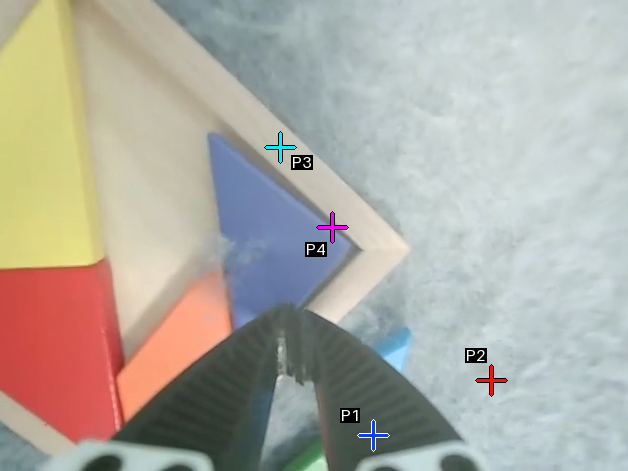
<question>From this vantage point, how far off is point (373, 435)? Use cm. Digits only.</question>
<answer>8.4</answer>
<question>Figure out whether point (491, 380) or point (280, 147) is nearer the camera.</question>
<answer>point (280, 147)</answer>
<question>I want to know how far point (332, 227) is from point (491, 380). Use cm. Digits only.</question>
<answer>7.3</answer>
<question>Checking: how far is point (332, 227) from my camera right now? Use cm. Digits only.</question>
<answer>12.3</answer>
